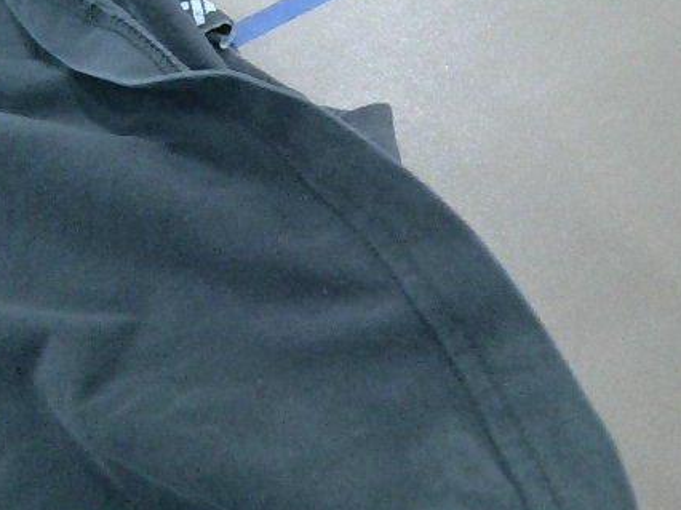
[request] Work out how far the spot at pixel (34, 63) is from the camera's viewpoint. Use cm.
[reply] 25.0 cm.
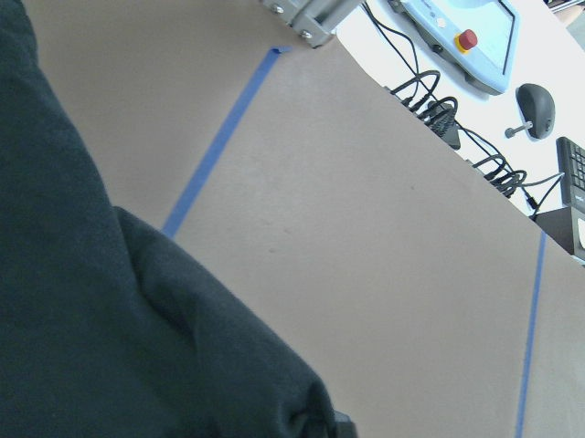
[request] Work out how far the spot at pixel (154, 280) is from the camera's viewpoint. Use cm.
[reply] 21.4 cm.
